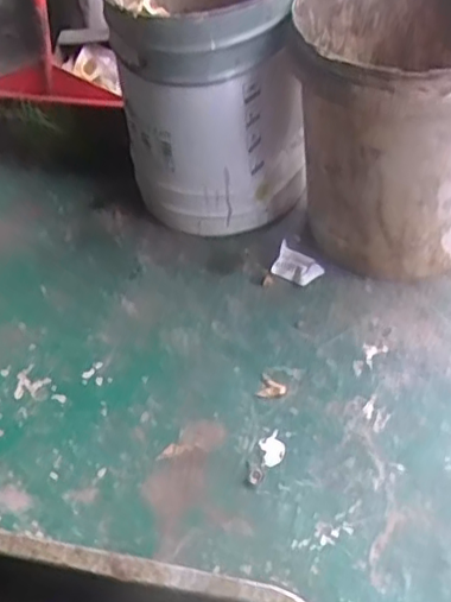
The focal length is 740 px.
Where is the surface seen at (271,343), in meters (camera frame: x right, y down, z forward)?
(0.058, 0.054, 0.942)

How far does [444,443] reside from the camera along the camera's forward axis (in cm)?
84.3

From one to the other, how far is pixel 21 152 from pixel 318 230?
51.6cm

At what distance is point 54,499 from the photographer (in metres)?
0.810

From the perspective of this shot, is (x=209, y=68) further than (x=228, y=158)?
No

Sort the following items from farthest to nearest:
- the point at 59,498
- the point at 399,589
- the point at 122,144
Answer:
the point at 122,144 → the point at 59,498 → the point at 399,589

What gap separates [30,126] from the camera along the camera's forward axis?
1175 mm

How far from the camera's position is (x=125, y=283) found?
1.031 m

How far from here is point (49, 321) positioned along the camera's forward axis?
992 mm

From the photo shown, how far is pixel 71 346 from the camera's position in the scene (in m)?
0.962

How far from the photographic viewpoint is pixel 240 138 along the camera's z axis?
37.80 inches

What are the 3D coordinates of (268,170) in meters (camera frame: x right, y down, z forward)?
(0.060, -0.182, 1.043)

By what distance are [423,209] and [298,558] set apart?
17.21 inches

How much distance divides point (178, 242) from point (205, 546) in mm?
454

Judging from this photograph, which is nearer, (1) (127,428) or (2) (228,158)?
(1) (127,428)

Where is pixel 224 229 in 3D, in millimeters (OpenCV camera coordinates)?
(-1, -101, 1056)

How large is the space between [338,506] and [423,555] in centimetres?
9.6

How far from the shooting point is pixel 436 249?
3.170 ft

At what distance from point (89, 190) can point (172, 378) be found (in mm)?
395

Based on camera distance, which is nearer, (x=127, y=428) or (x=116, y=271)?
(x=127, y=428)

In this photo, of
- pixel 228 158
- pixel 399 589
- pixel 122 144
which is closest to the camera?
pixel 399 589

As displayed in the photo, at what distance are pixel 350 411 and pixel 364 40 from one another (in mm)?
481

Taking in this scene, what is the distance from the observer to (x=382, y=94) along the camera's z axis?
2.554 ft
